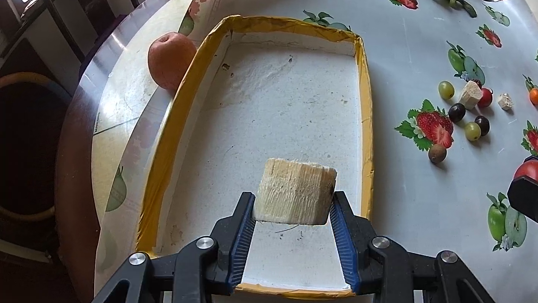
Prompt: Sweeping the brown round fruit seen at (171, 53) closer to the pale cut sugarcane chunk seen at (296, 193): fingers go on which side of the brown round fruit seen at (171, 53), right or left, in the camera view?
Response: left

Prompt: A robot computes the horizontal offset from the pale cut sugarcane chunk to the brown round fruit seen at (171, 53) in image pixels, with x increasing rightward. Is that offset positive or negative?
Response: negative

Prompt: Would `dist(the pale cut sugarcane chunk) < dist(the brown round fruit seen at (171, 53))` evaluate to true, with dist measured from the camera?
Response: yes

